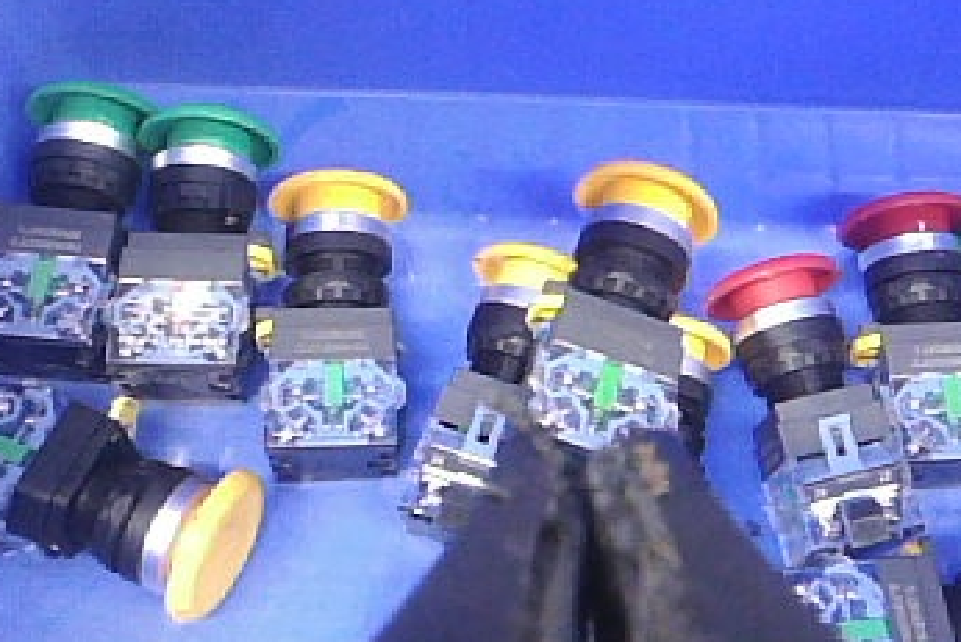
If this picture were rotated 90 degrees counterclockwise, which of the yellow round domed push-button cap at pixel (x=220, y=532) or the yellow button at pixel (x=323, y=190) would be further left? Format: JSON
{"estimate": "the yellow button"}
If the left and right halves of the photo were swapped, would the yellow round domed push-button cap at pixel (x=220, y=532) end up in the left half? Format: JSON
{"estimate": "no"}
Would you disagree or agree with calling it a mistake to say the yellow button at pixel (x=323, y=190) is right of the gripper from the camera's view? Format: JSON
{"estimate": "agree"}
